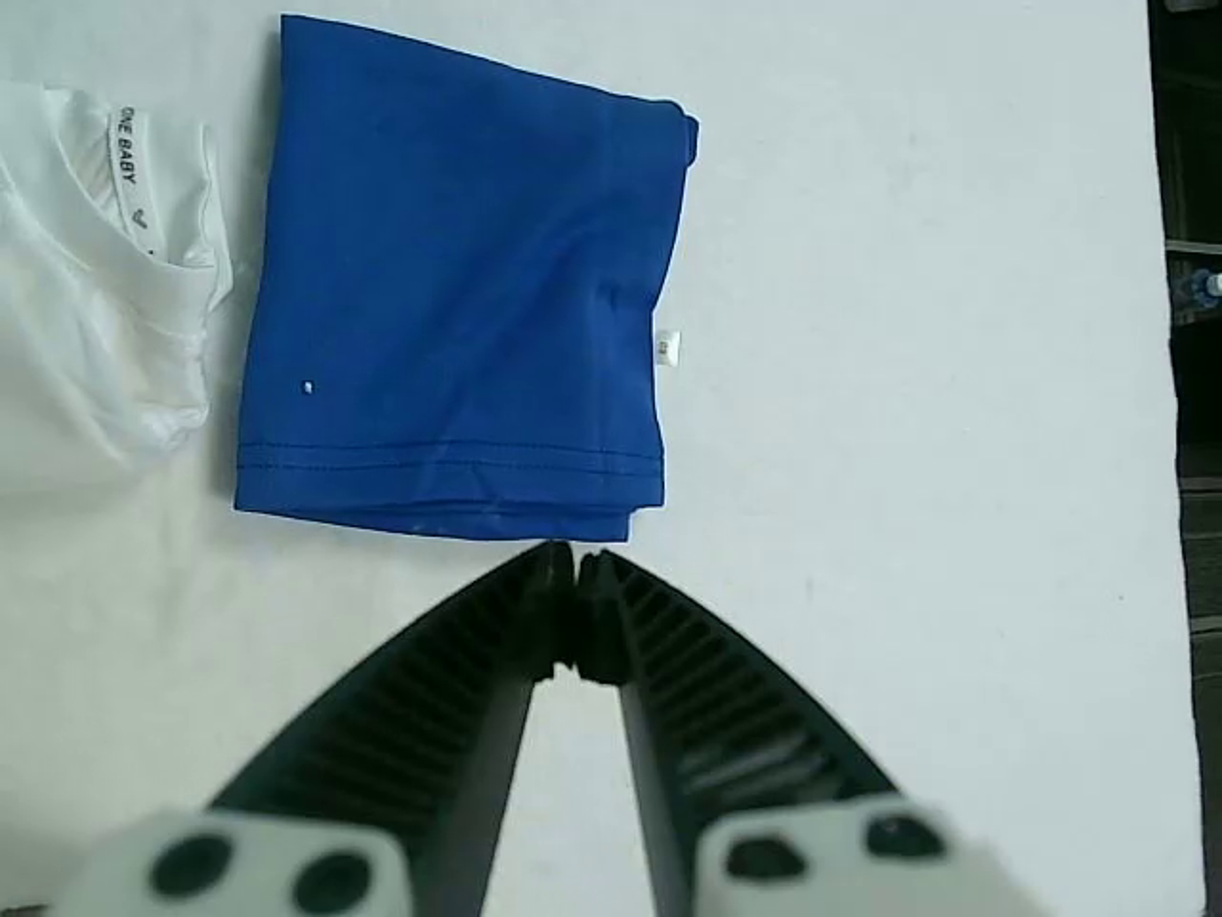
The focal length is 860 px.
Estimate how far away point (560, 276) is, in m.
0.30
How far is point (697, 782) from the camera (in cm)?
8.6
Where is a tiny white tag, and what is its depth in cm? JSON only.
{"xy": [128, 123], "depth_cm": 27.6}
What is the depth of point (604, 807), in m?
0.32
